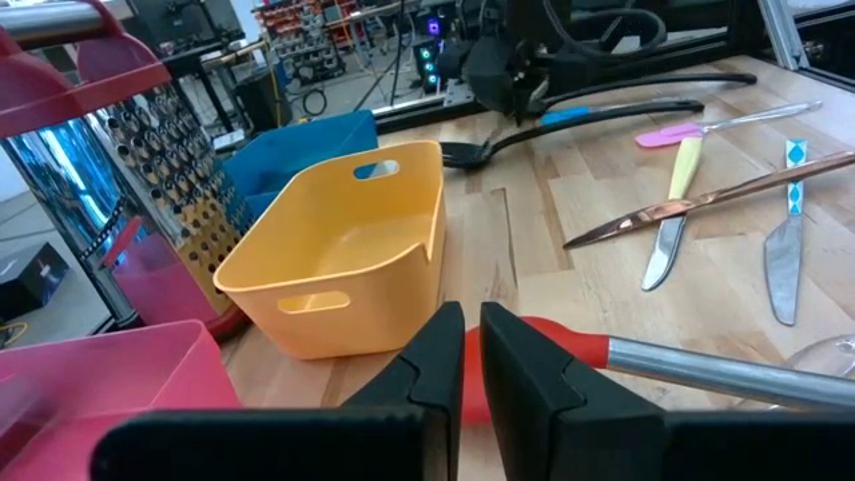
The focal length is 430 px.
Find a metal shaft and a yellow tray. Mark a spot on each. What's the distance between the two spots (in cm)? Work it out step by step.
Metal shaft: pixel (770, 385), depth: about 18.1 cm
Yellow tray: pixel (334, 218), depth: about 43.9 cm
Difference across the image: about 25.6 cm
Depth difference = 43.9 - 18.1 = 25.8 cm
Distance = sqrt(difference across the image^2 + depth difference^2) = sqrt(25.6^2 + 25.8^2) = 36.3 cm
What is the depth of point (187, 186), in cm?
34.5
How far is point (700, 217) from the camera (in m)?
0.34
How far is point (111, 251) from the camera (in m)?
0.32
